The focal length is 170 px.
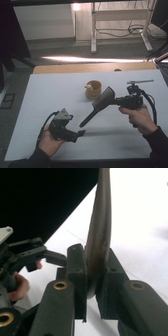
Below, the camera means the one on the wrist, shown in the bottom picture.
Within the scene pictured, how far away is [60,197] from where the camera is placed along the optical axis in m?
1.149

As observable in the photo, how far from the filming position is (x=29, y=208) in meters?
1.082

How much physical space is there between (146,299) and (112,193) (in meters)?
0.443

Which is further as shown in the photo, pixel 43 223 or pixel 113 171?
pixel 43 223

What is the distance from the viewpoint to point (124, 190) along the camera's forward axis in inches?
17.37

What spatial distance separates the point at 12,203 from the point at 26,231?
19.8 centimetres

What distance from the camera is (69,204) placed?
1.196m

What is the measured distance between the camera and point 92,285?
0.085 metres

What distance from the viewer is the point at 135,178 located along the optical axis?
1.440 feet

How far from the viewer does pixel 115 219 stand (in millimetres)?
401

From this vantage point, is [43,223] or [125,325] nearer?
[125,325]

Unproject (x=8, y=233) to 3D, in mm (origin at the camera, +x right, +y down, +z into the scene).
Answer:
(-99, -24, 220)

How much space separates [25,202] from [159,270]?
981 millimetres

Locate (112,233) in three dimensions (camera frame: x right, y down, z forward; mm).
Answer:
(62, -40, 381)

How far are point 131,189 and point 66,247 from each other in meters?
0.216

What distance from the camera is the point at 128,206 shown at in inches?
15.66

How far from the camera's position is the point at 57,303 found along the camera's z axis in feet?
0.204

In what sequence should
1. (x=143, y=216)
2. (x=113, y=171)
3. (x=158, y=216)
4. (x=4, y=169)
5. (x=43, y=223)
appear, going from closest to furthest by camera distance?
(x=158, y=216)
(x=143, y=216)
(x=113, y=171)
(x=4, y=169)
(x=43, y=223)

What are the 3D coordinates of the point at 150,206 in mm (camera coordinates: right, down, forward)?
(134, -91, 355)

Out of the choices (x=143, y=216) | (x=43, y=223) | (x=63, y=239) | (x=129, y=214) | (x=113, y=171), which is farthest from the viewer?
(x=43, y=223)

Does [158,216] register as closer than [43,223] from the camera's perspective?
Yes

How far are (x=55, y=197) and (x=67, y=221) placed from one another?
2.211 ft

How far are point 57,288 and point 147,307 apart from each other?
34 mm
